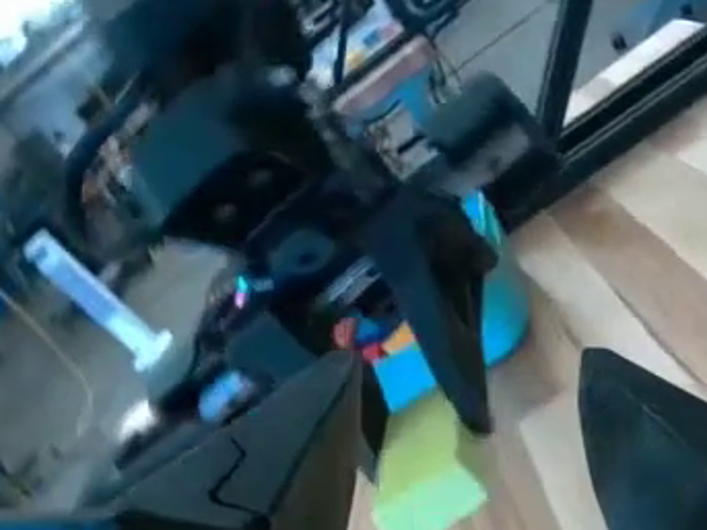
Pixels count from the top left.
What's nearer the camera in this picture, the spot at pixel (493,520) or the spot at pixel (246,153)?

spot at pixel (246,153)

The spot at pixel (495,498) and the spot at pixel (38,434): how much farther off is the second one (cm)? A rough figure will do. Just the number.

391

depth of the spot at pixel (516,106)
[cm] A rough figure will do. Just the number.

23

Where along the depth axis is the spot at pixel (176,128), counting from the camera (cm)? A rough figure will do. Just the number.

22

Report the depth value at the spot at pixel (145,67). [cm] A rough figure will do. Just the number.

25

Next, the distance between the spot at pixel (495,498) and the spot at pixel (246,153). [cm] A rough figure will do. Just the number.

23

Give the 3D distance separating the spot at pixel (516,106) and the spot at pixel (176,128). [cm] A rough figure will do. Just the number.

11

